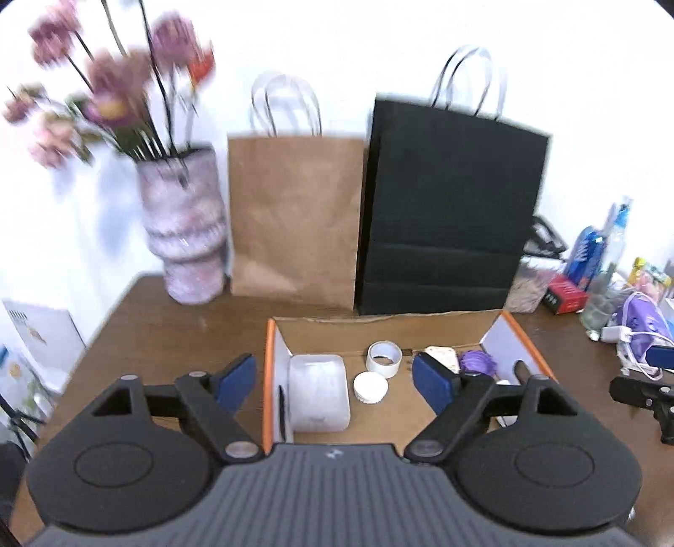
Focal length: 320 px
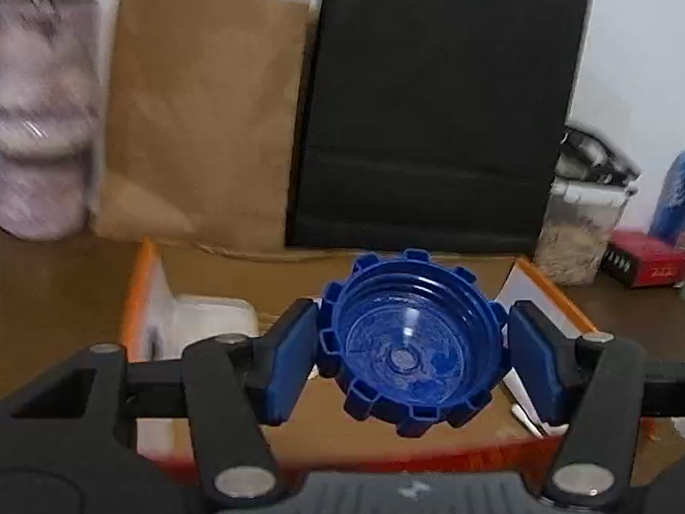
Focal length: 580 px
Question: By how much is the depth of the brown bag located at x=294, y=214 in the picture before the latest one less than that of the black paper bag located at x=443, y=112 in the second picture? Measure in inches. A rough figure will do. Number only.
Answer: 4

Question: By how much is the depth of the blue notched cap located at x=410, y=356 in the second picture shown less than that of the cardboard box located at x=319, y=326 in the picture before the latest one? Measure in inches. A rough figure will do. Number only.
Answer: 9

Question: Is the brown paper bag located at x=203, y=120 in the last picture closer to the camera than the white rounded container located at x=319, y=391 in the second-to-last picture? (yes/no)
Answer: no

